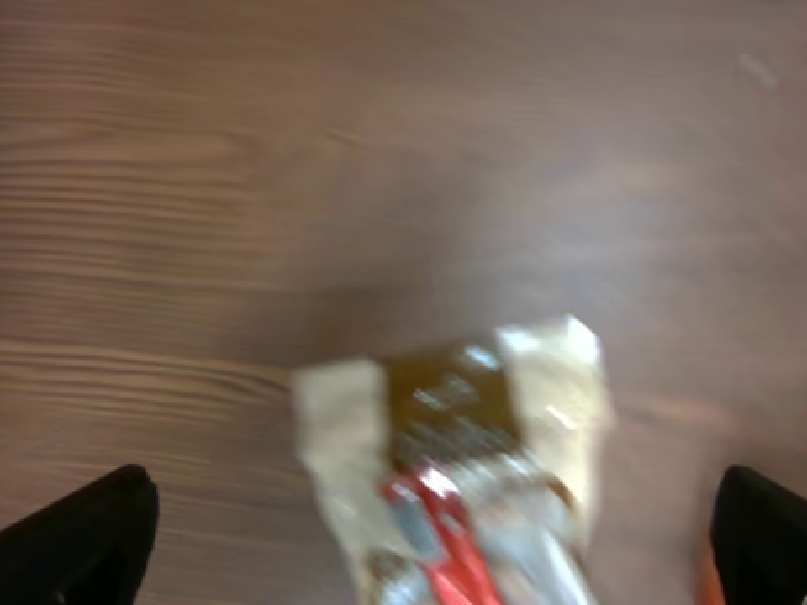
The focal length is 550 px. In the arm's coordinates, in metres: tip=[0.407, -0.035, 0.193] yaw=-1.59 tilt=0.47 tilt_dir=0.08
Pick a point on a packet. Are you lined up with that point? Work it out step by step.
Packet: pixel (453, 431)
Going straight down, the gripper lands at: (441, 371)
Gap right in the image ≈ 0.007 m
Gap up in the image ≈ -0.028 m
Image right, in the arm's axes = (cos(yaw), sin(yaw)) = (cos(-1.59), sin(-1.59)) = (-0.019, -1.000)
Image up, in the arm's axes = (-sin(yaw), cos(yaw)) = (1.000, -0.019)
Move = gap right × image right + gap up × image up = 0.007 × (-0.019, -1.000) + (-0.028) × (1.000, -0.019) = (-0.028, -0.006) m
Goal = tip + move = (0.407, -0.035) + (-0.028, -0.006) = (0.379, -0.041) m
Distance to move = √((-0.028)² + (-0.006)²) = 0.029 m
Lined up (within 0.02 m)? 0.029 ≥ 0.02, so no
